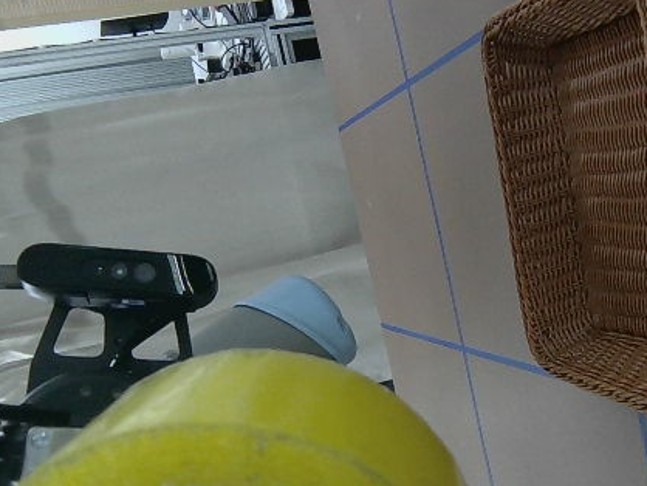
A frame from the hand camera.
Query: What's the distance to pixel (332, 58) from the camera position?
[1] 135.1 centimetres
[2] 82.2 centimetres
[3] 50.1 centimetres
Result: [1] 135.1 centimetres
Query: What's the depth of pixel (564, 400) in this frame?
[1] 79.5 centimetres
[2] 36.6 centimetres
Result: [1] 79.5 centimetres
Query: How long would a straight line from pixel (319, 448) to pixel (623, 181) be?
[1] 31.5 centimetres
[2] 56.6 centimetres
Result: [2] 56.6 centimetres
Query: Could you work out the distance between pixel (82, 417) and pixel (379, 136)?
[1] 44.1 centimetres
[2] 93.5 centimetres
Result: [2] 93.5 centimetres
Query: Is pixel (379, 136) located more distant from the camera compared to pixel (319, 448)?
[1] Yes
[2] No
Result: [1] Yes
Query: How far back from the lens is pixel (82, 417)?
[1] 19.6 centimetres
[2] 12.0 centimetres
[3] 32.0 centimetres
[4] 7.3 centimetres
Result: [3] 32.0 centimetres
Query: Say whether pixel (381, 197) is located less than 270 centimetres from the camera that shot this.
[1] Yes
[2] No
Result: [1] Yes
